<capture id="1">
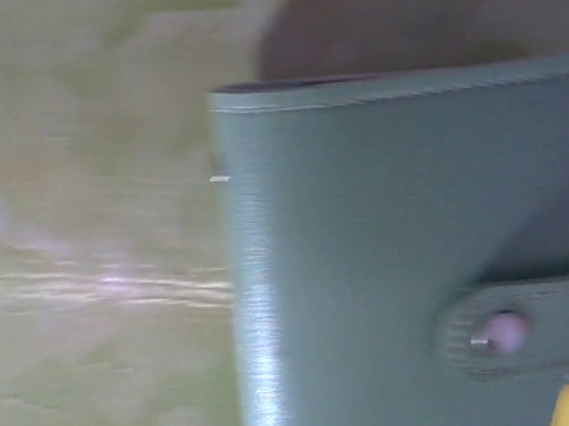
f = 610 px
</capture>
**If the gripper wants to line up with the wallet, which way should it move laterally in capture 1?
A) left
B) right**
B

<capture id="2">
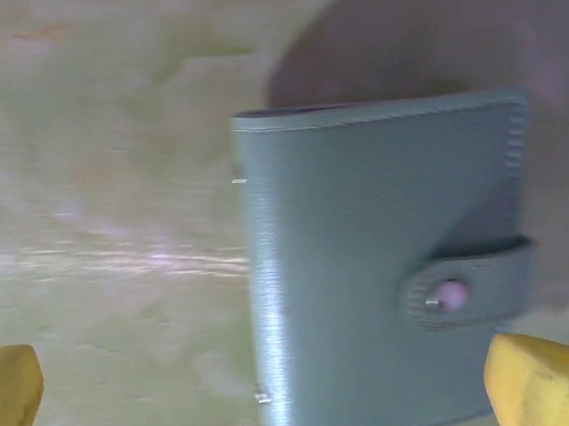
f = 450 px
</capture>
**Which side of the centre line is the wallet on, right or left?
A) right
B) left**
A

